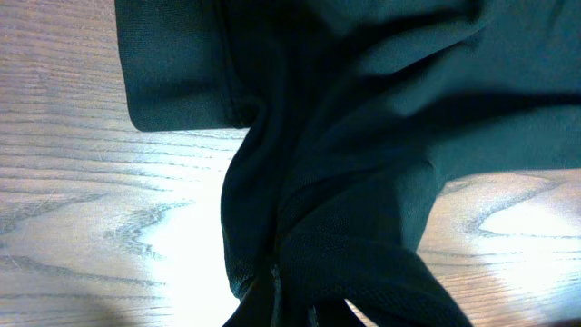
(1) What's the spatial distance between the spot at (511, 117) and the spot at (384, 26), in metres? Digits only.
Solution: 0.142
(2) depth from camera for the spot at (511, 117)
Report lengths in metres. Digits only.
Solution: 0.251
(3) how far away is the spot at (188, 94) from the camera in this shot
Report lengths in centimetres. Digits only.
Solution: 19.3
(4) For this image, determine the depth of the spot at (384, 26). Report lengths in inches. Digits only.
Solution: 8.2
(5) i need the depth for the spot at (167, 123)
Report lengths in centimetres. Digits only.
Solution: 19.6
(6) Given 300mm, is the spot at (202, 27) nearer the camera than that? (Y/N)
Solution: Y.
